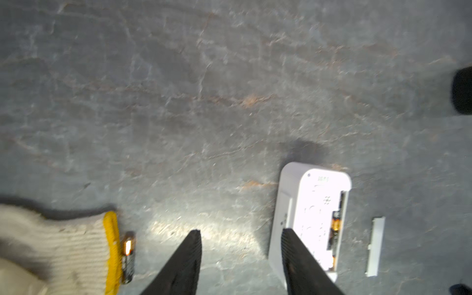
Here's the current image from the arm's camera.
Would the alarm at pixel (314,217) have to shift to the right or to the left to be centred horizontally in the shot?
Left.
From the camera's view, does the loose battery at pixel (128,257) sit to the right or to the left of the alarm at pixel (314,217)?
Left.
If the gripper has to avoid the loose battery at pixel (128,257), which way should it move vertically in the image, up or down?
Up.
